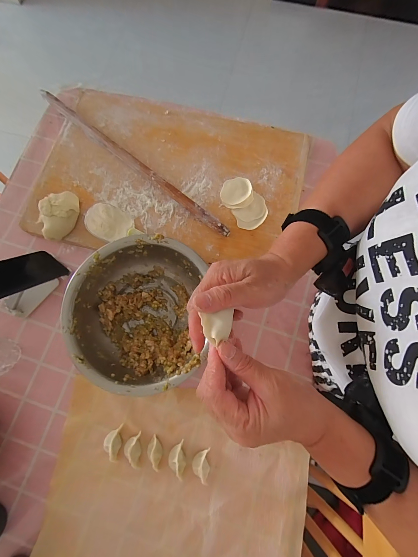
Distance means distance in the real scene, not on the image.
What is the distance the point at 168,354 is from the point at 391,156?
1.448 feet

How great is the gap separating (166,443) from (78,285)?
0.339 m

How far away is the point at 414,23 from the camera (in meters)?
1.741

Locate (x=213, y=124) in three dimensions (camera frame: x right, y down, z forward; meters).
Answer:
(0.010, -0.379, 0.615)

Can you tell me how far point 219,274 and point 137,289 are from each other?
0.336 m

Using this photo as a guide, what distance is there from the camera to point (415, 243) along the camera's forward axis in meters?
0.201

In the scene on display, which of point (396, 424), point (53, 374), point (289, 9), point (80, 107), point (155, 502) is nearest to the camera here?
point (396, 424)

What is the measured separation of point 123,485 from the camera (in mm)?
460

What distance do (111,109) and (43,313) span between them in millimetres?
514

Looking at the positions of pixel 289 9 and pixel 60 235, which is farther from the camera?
pixel 289 9

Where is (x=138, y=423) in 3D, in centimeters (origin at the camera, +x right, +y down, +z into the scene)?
(-13.4, 27.7, 47.8)

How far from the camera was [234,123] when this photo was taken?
0.615 metres

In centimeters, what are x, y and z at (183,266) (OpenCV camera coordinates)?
(-5.2, -2.5, 50.9)

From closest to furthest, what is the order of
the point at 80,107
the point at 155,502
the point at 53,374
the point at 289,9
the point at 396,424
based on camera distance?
1. the point at 396,424
2. the point at 155,502
3. the point at 53,374
4. the point at 80,107
5. the point at 289,9

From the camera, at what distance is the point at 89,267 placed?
472 millimetres

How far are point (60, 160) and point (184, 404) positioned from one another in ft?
2.002

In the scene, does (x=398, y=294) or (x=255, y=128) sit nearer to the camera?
(x=398, y=294)

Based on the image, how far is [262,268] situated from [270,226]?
324mm

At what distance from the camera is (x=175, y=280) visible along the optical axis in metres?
0.540

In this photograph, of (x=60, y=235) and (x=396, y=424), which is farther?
(x=60, y=235)

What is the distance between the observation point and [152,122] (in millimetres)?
623

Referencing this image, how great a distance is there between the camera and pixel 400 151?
25.9 cm

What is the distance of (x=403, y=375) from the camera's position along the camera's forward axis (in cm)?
20.7
